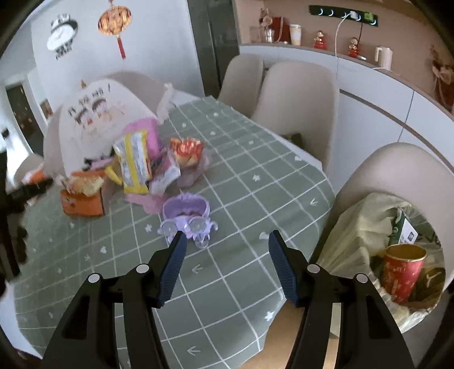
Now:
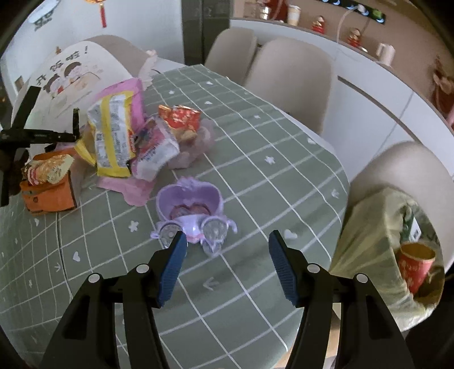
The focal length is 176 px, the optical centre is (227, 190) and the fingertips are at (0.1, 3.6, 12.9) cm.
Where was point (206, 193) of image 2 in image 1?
[198, 204]
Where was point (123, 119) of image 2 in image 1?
[141, 151]
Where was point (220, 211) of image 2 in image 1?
[205, 215]
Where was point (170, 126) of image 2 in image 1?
[178, 155]
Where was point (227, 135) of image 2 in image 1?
[224, 160]
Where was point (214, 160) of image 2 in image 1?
[211, 180]
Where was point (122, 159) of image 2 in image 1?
[142, 180]
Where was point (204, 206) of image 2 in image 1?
[198, 214]
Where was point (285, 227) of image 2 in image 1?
[261, 230]
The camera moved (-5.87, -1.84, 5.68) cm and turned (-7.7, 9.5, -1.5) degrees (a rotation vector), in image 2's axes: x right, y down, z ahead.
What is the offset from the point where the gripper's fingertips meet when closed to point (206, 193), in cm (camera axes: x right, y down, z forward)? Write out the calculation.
Match in image 1: (198, 204)
Lens distortion: small
Corrected for the turn = (198, 204) rotated by (7.7, -9.5, 1.5) degrees = (167, 179)
Disparity in x = 167 - 206 = -39 px
Pixels from centre = 167 - 227 = -60 px
Depth = (focal length * move right - pixels from centre * move ahead) / disparity = (176 * (-5.87) - (-60) * 5.68) / (-39) = (-1033.12 - (-340.8)) / (-39) = -692.32 / (-39) = 17.8 cm
Right of the camera = (x - centre x) * depth / focal length = (206 - 227) * 17.8 / 176 = -2.1 cm
Down from the camera = (y - centre y) * depth / focal length = (193 - 190) * 17.8 / 176 = 0.3 cm
Offset = (right, down, depth) - fingertips = (-2.1, 0.3, 17.8) - (0.1, 3.6, 12.9) = (-2.2, -3.3, 4.9) cm
Is that point where the fingertips would close? no
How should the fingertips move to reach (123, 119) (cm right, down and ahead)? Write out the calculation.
Match in image 1: (141, 151)
Lens distortion: too large to triangulate
Estimated depth ≈ 17.9 cm
Right of the camera ≈ -13.1 cm
Down from the camera ≈ -8.9 cm
Offset = (right, down, depth) - fingertips = (-13.1, -8.9, 17.9) - (0.1, 3.6, 12.9) = (-13.2, -12.5, 5.0) cm
Is that point where the fingertips would close? no
